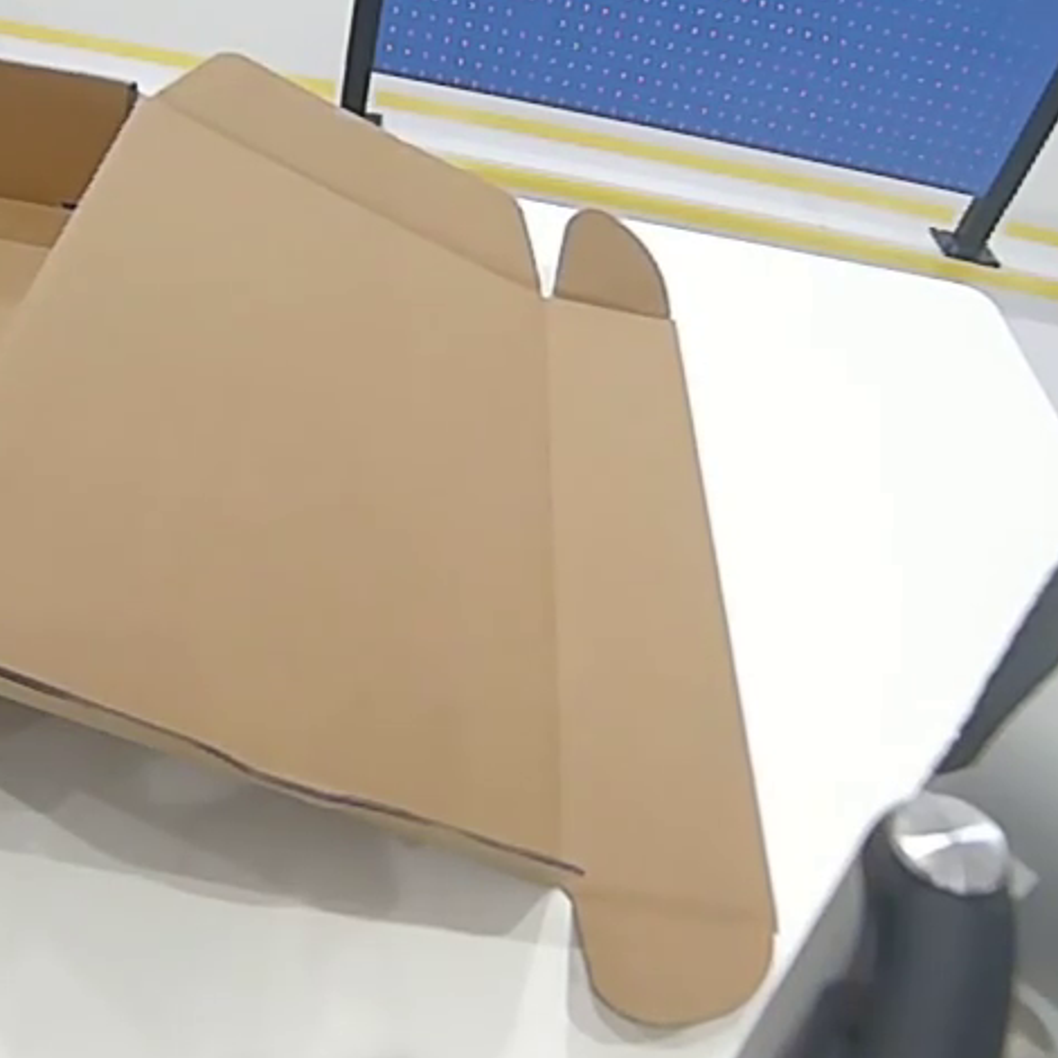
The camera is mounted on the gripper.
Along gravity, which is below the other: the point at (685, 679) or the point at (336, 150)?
the point at (685, 679)

